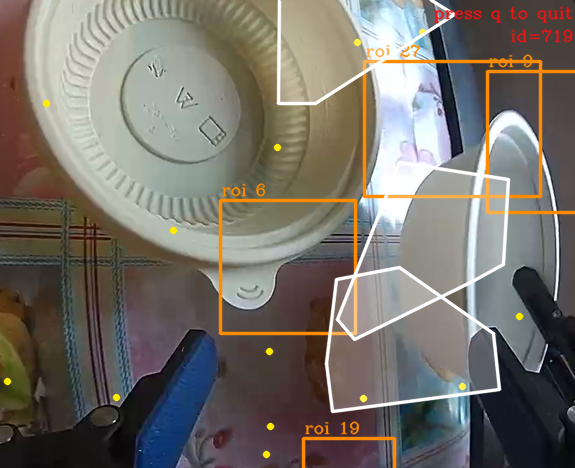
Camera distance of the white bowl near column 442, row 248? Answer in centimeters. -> roughly 15.0 centimetres
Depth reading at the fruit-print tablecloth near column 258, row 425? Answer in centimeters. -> roughly 16.4 centimetres
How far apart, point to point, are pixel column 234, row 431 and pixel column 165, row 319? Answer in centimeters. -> roughly 5.8 centimetres
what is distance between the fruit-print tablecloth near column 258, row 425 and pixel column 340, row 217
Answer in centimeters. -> roughly 9.9 centimetres
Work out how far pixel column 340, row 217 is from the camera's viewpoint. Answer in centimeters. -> roughly 14.3 centimetres
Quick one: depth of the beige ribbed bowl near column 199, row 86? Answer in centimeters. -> roughly 16.7 centimetres
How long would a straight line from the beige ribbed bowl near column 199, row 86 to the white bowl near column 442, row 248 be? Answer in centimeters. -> roughly 12.6 centimetres
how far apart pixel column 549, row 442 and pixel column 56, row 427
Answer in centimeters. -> roughly 14.9 centimetres
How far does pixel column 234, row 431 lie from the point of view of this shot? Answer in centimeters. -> roughly 15.7 centimetres
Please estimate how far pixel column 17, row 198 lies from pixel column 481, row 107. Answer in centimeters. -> roughly 36.3 centimetres
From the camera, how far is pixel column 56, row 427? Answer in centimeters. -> roughly 11.5 centimetres
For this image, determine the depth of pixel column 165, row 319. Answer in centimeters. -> roughly 14.7 centimetres
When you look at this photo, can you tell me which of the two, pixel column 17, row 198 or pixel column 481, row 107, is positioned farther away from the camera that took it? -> pixel column 481, row 107
